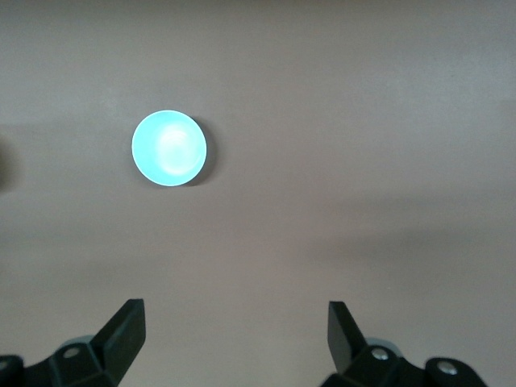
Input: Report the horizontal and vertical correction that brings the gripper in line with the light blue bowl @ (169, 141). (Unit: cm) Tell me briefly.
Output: Just 14.1 centimeters to the left and 10.7 centimeters up.
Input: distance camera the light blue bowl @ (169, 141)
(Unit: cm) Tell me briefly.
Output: Depth: 53.5 centimeters.
